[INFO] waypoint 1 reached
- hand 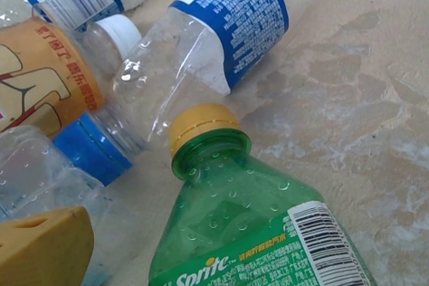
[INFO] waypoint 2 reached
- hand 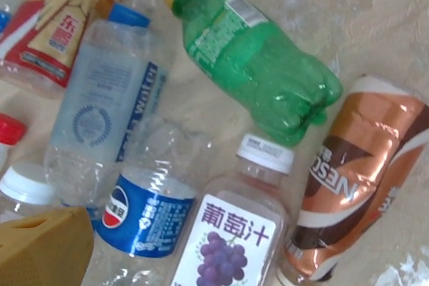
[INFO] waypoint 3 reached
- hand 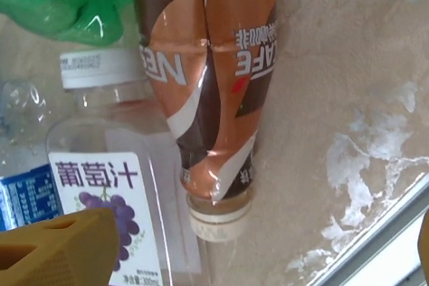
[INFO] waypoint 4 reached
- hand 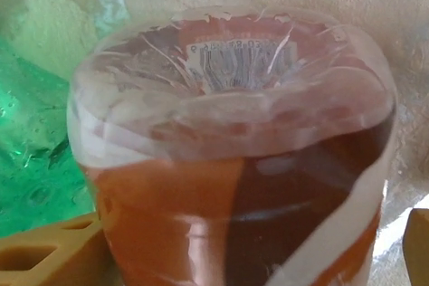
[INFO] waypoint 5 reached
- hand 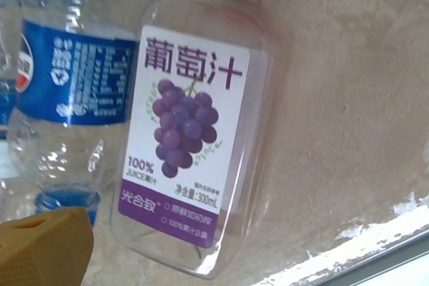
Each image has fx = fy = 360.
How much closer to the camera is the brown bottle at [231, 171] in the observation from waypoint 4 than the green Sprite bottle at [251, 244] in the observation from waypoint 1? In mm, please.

35 mm

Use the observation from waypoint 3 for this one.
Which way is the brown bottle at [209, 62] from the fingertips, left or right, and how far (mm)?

left by 22 mm

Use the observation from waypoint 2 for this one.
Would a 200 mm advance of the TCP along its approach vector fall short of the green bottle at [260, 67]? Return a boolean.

false

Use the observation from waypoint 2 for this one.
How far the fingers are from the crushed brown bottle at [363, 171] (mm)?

133 mm

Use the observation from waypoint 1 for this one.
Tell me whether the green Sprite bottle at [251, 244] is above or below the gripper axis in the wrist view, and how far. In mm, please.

down by 5 mm

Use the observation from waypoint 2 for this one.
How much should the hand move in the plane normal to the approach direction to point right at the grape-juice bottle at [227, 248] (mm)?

left by 27 mm, down by 123 mm

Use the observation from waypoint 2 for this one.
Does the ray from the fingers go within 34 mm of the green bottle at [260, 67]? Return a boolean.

true

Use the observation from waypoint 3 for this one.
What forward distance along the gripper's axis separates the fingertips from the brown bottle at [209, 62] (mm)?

53 mm

